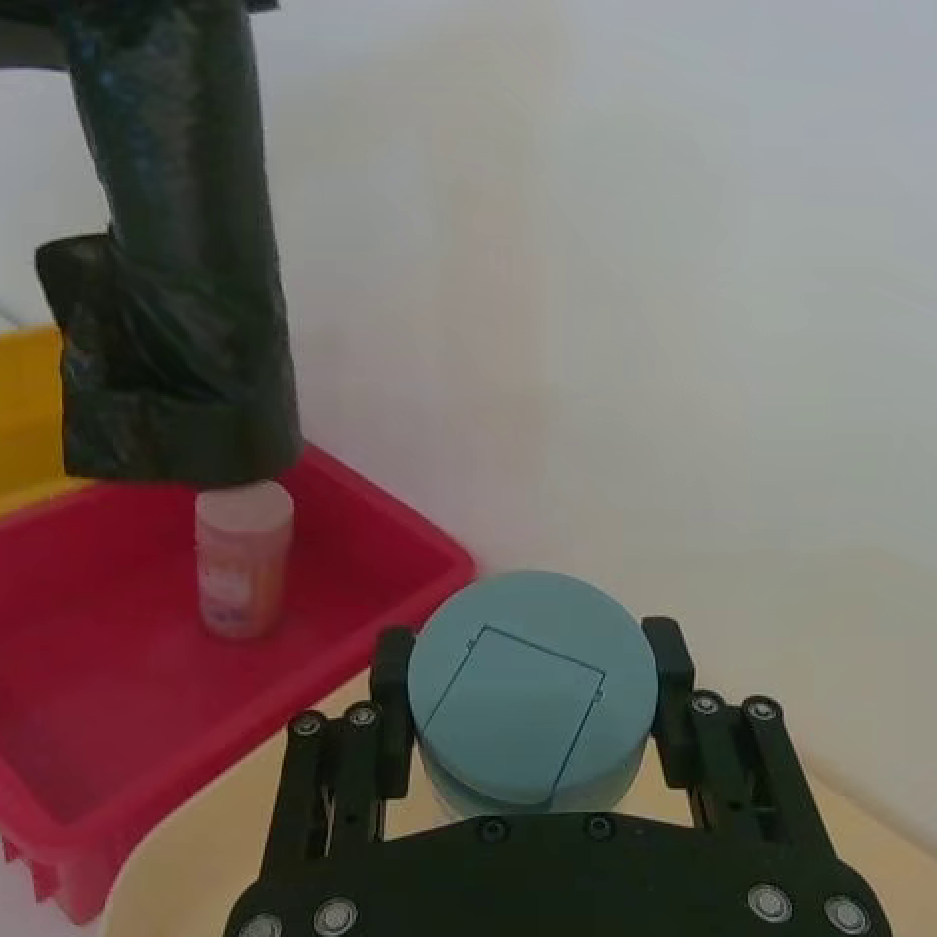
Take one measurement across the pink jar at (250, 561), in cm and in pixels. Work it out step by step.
Actual size ≈ 4.3 cm
Endpoints: (197, 561), (285, 561)
Apparent size = 285 − 197 = 88 px
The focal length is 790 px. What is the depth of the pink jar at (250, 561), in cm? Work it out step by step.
Distance = focal length × actual size ÷ apparent size = 790 × 4.3 ÷ 88 = 38.6 cm
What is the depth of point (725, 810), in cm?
13.2
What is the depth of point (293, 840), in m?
0.13
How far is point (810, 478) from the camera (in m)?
0.32
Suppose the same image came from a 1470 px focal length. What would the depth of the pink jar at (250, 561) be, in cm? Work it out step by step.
Distance = focal length × actual size ÷ apparent size = 1470 × 4.3 ÷ 88 = 71.8 cm
